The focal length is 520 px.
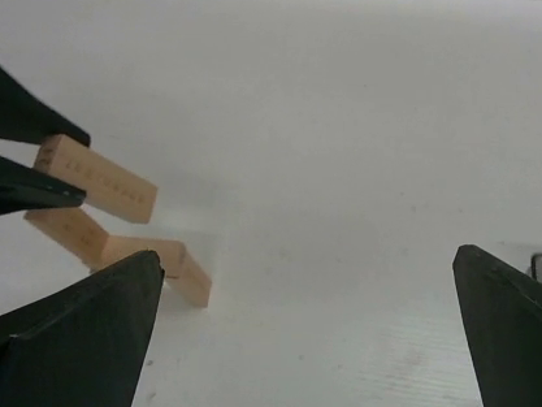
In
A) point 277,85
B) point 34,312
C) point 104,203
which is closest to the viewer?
point 34,312

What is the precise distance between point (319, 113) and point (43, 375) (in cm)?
47.4

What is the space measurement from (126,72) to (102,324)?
0.550m

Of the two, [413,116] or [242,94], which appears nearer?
[413,116]

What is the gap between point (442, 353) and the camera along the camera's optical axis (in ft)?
1.335

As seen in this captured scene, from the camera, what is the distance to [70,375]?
10.2cm

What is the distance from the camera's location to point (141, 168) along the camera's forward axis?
0.548m

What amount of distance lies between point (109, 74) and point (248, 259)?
0.986ft

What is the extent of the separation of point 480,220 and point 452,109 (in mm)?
128

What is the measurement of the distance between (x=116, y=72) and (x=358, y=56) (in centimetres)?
28.4

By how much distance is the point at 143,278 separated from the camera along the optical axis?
5.49 inches

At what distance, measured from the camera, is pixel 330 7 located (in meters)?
0.612

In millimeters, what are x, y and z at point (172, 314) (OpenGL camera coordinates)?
(-86, -97, -467)

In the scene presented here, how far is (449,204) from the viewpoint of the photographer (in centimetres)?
46.6

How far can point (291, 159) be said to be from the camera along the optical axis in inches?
20.48

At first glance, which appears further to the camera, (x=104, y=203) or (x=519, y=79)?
(x=519, y=79)

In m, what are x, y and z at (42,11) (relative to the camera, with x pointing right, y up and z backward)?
(-0.299, 0.253, -0.697)

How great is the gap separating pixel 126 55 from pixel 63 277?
28.0 centimetres

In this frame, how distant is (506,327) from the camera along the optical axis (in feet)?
0.340

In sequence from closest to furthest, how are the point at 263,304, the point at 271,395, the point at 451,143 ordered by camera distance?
the point at 271,395, the point at 263,304, the point at 451,143

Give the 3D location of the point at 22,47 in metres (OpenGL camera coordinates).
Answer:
(-0.309, 0.195, -0.668)

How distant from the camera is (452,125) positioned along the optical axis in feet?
1.658

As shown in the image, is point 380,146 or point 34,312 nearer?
point 34,312
